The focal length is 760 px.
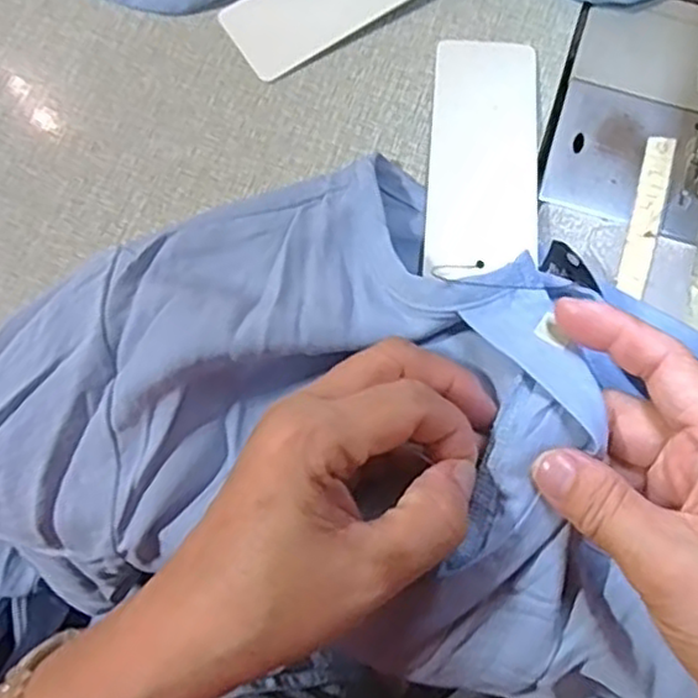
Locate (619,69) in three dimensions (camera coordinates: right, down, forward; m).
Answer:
(0.123, -0.127, 0.326)

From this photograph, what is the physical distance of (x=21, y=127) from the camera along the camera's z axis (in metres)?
0.33

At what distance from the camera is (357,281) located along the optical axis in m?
0.29

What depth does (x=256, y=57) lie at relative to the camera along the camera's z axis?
1.097 feet

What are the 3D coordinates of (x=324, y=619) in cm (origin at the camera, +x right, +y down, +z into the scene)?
(-0.6, 7.6, 22.5)

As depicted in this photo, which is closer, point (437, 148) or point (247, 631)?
point (247, 631)

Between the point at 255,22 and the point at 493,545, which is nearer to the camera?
the point at 493,545

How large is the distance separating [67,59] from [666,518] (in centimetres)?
30.8

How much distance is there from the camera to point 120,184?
326 millimetres

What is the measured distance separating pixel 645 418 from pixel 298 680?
0.968ft

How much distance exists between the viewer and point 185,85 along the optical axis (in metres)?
0.34

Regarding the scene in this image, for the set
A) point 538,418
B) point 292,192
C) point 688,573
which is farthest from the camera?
point 292,192

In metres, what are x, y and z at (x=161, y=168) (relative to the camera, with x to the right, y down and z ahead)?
(-0.079, -0.077, 0.326)

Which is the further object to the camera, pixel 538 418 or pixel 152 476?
pixel 152 476

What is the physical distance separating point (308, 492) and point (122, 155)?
0.18 m

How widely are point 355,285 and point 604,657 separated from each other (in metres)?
0.15

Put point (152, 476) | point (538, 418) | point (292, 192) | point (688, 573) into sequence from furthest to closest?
1. point (292, 192)
2. point (152, 476)
3. point (538, 418)
4. point (688, 573)

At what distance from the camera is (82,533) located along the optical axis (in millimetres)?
296

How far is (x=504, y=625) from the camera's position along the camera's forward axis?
10.40 inches

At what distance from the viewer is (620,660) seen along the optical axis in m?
0.26

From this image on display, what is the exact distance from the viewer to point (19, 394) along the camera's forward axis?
0.29 m

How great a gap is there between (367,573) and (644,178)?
202 mm

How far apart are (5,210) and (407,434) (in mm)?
202
